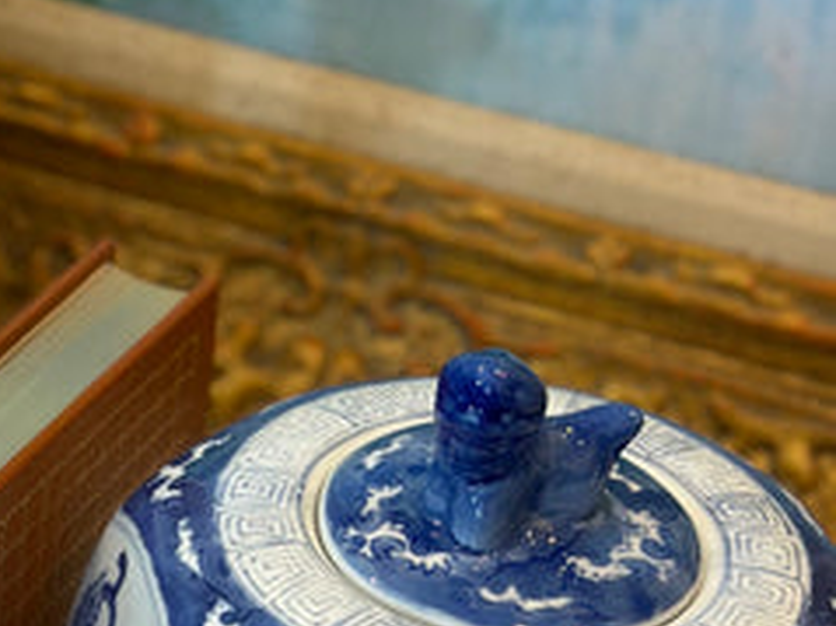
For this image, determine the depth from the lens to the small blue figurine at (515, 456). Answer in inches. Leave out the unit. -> 40
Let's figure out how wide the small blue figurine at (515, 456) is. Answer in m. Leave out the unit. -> 0.04
